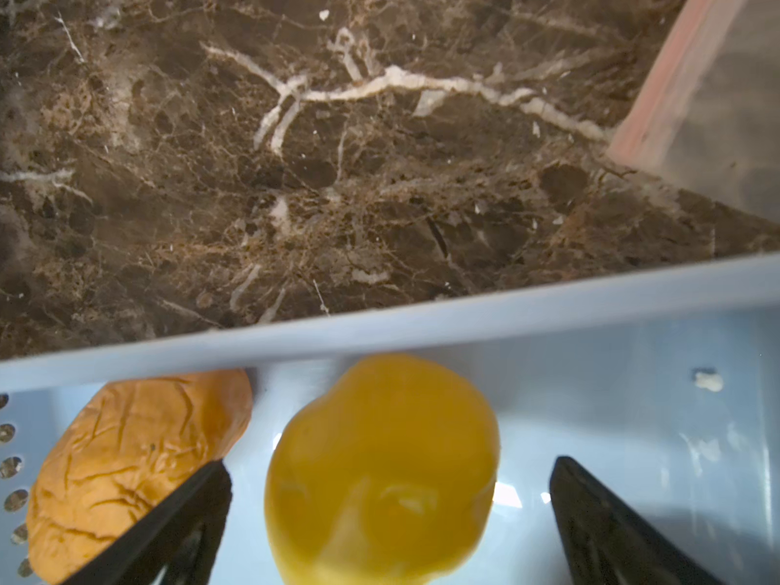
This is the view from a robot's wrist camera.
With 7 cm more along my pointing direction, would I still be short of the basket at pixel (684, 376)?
Nope.
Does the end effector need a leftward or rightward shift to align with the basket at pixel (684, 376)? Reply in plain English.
To line up with the basket at pixel (684, 376), the gripper must shift right.
